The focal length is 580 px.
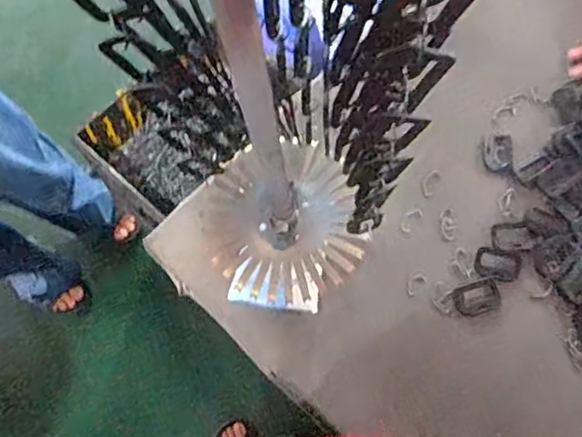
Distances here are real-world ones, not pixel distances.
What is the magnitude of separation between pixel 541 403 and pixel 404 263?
0.793ft

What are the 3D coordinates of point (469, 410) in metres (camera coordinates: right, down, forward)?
(0.225, 0.242, 0.730)

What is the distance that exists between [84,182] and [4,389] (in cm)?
66.9

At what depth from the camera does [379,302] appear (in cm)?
77.2

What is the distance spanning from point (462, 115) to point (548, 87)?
15.1 centimetres

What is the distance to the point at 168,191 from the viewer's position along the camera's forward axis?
98.9 centimetres

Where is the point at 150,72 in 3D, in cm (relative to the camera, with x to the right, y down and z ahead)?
(-11.6, -12.1, 48.2)

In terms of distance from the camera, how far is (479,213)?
2.665 ft

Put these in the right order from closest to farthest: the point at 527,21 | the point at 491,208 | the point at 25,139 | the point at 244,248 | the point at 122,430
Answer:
1. the point at 244,248
2. the point at 491,208
3. the point at 527,21
4. the point at 25,139
5. the point at 122,430

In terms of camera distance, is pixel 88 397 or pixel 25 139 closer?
pixel 25 139

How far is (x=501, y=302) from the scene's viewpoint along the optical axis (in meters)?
0.769

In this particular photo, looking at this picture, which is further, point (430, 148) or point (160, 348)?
point (160, 348)

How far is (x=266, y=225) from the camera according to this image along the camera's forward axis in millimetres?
717

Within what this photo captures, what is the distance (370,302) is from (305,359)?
114 mm

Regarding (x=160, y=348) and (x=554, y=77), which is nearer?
(x=554, y=77)

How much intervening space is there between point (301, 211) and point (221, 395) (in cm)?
91.2

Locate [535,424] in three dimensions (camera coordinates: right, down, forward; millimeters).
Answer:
(303, 254, 714)

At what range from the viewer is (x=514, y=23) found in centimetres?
91.7

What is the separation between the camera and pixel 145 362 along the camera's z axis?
59.13 inches

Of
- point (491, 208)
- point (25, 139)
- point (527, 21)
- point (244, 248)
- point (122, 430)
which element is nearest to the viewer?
point (244, 248)

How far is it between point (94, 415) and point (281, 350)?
0.918 metres

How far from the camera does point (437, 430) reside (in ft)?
2.376

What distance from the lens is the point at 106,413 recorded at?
1475 mm
